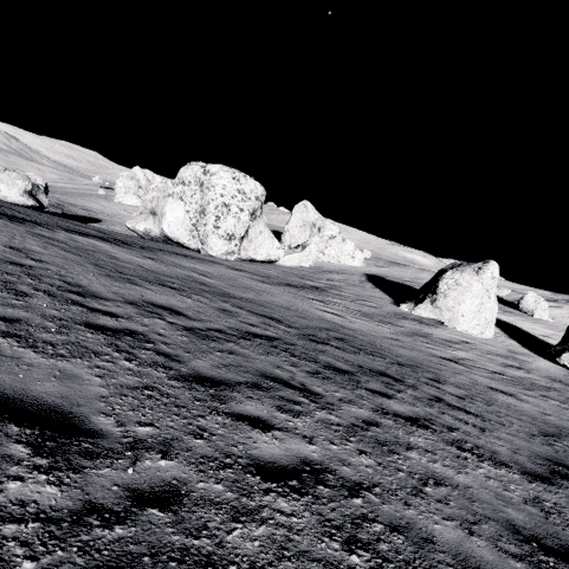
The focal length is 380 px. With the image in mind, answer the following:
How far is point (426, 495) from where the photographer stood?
442cm

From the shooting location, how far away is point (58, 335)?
5.40 metres

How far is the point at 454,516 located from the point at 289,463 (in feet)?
6.50

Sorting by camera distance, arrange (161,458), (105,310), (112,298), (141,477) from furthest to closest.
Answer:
(112,298) → (105,310) → (161,458) → (141,477)

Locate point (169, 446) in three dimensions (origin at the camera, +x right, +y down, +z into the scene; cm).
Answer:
(-114, 162, 361)

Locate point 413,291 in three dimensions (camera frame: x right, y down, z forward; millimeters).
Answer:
(11682, 781, 34943)

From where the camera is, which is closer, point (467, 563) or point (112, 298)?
point (467, 563)

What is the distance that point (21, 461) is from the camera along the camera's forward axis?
2.75m

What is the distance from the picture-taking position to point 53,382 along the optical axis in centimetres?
405

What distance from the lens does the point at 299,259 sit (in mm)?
40917

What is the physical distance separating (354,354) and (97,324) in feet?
24.1

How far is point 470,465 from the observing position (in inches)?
228

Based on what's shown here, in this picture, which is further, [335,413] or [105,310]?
[105,310]

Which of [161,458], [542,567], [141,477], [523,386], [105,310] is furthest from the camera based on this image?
[523,386]

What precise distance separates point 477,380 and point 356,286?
63.5ft

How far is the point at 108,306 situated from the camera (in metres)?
7.67

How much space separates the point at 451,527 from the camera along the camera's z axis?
154 inches

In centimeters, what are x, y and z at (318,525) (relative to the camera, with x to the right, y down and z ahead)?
(30, 213, 319)

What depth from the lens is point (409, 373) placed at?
1126 cm

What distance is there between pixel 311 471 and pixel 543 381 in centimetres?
1741

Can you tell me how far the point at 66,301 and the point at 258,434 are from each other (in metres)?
4.96

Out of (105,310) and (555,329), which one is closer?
(105,310)

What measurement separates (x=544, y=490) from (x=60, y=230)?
19.6m
